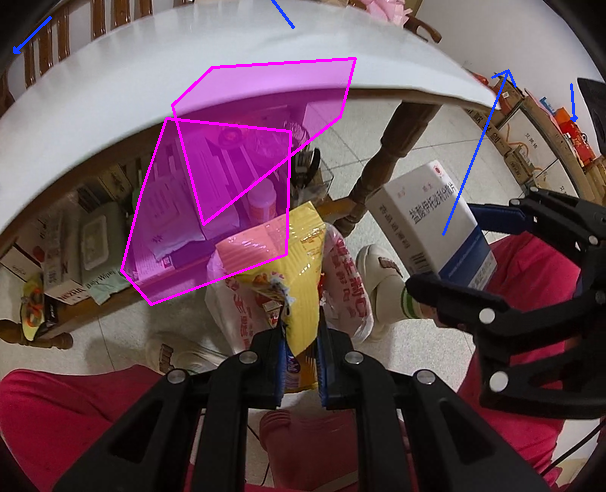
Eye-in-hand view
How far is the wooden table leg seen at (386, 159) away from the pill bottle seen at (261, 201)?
Approximately 224mm.
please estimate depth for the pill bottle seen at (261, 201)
The depth is 367mm.
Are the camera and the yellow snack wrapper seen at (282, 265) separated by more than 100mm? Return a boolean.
false
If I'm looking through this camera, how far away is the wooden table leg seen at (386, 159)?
Roughly 356mm.
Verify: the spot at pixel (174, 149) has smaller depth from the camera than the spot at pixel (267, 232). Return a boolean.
false
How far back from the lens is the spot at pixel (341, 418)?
349mm or so.
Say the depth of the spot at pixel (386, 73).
Its depth is about 111mm.
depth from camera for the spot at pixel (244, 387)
Maybe 64mm.
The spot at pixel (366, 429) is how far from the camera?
45mm from the camera.
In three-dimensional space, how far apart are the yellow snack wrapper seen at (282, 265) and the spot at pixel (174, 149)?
About 473mm.
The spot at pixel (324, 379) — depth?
The spot at pixel (324, 379) sits about 70mm away.
